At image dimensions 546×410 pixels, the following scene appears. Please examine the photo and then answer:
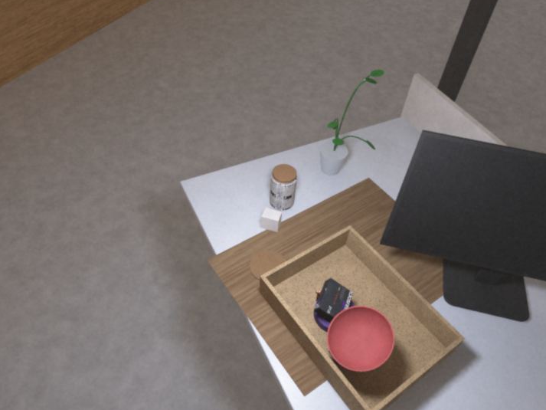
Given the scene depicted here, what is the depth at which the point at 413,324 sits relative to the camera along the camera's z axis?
3.649 ft

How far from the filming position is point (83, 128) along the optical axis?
106.71 inches

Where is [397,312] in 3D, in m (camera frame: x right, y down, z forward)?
(0.318, 0.275, 1.133)

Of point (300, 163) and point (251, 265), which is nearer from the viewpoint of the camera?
point (251, 265)

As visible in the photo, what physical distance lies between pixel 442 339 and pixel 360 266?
277 mm

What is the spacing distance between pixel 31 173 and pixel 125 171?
49.0 centimetres

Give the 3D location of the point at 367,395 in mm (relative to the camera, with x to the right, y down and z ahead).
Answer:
(211, 427, 989)

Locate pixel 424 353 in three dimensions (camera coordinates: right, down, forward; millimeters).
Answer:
(365, 358, 1062)

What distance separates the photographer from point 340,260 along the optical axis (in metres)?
1.232

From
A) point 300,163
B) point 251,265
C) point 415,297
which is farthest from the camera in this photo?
point 300,163

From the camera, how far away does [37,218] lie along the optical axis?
2.236 meters

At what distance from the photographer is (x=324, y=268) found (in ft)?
3.976

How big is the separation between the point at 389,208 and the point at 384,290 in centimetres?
30.1

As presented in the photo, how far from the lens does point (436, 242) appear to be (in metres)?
1.114

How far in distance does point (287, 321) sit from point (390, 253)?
0.385 m

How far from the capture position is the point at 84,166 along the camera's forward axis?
2.493m

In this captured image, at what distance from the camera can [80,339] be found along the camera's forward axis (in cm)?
182.6

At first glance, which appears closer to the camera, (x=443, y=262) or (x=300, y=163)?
(x=443, y=262)

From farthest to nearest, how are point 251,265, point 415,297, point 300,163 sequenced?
point 300,163, point 251,265, point 415,297

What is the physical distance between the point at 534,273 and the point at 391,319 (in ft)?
1.239

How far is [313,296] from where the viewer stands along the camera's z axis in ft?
3.782

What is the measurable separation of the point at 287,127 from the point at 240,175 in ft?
4.753
